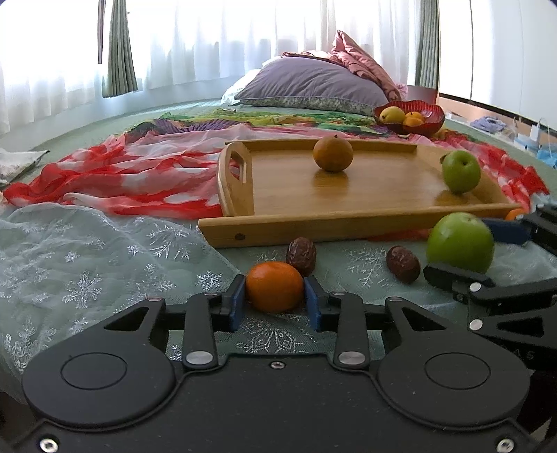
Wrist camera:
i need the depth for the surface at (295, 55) 109.6 centimeters
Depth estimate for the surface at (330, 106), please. 96.3 centimeters
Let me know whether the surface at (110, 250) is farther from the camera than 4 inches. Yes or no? yes
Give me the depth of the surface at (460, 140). 55.7 centimeters
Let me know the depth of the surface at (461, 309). 14.1 centimeters
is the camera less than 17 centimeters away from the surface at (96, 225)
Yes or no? no
